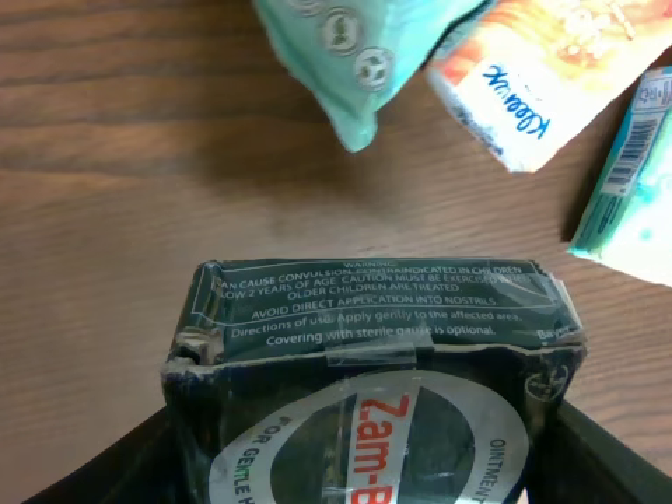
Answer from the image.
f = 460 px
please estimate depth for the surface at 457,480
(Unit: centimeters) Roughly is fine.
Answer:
8 cm
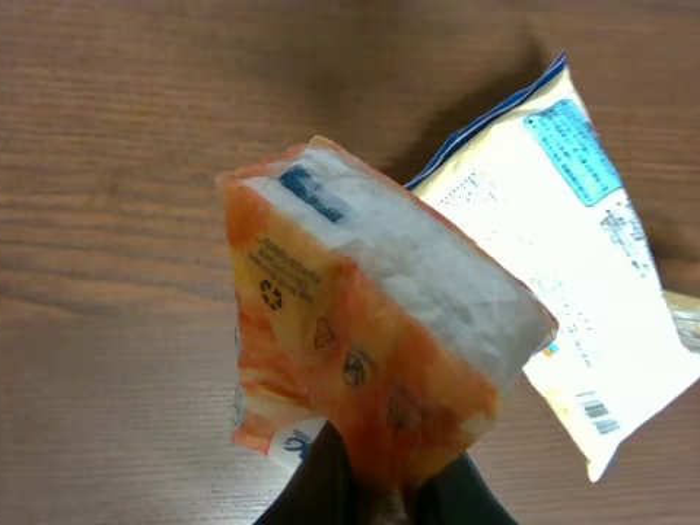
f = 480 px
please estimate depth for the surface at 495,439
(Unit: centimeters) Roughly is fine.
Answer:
30 cm
